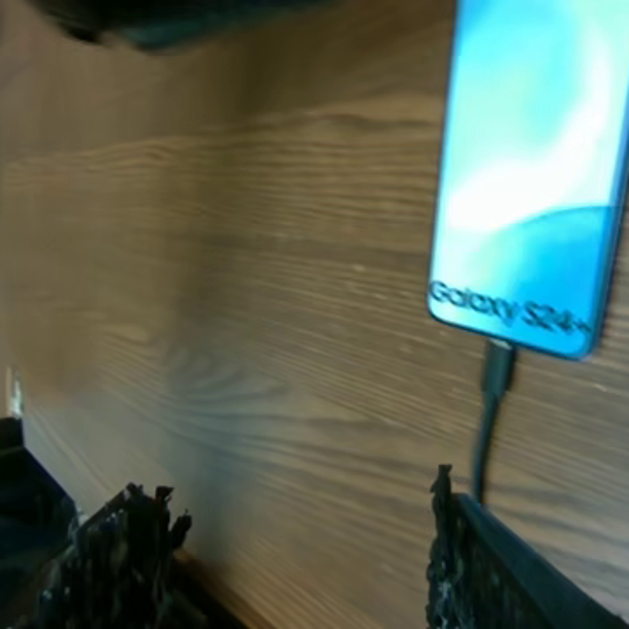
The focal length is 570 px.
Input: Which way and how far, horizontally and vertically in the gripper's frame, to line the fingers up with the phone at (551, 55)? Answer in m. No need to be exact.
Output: right: 0.09 / up: 0.07
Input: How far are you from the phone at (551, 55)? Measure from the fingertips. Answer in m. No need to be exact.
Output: 0.19
